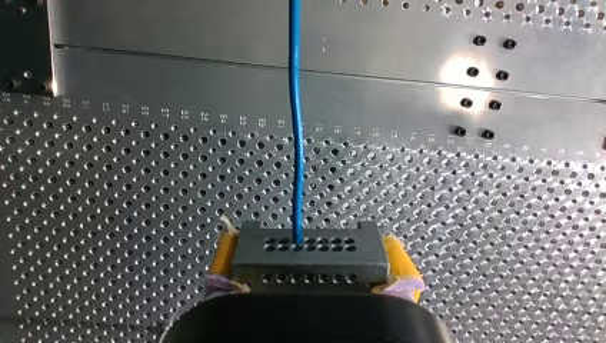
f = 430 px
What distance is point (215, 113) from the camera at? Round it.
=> About 44 cm.
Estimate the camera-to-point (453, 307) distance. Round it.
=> About 52 cm.
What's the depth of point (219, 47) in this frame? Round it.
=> About 42 cm.
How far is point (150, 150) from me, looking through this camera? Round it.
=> About 45 cm.
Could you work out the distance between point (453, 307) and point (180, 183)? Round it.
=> About 35 cm.
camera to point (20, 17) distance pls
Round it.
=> About 41 cm.
